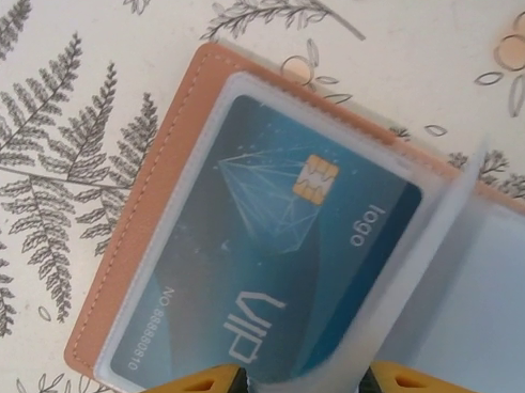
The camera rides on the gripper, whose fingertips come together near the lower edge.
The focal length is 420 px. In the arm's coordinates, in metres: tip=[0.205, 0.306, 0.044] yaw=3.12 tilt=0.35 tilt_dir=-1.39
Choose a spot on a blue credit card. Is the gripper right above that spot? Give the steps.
Blue credit card: at (290, 226)
Spot straight below the gripper: (309, 346)
Gap right in the picture ≈ -0.005 m
Gap up in the picture ≈ 0.033 m
Picture right, in the arm's axes = (cos(yaw), sin(yaw)) = (cos(3.12), sin(3.12)) = (-1.000, 0.022)
Picture up, in the arm's axes = (-sin(yaw), cos(yaw)) = (-0.022, -1.000)
Move = gap right × picture right + gap up × picture up = -0.005 × (-1.000, 0.022) + 0.033 × (-0.022, -1.000) = (0.004, -0.033) m
Target = tip + move = (0.205, 0.306) + (0.004, -0.033) = (0.209, 0.273) m
Distance to move = √(0.004² + (-0.033)²) = 0.033 m
Lined up (within 0.02 m)? 0.033 ≥ 0.02, so no
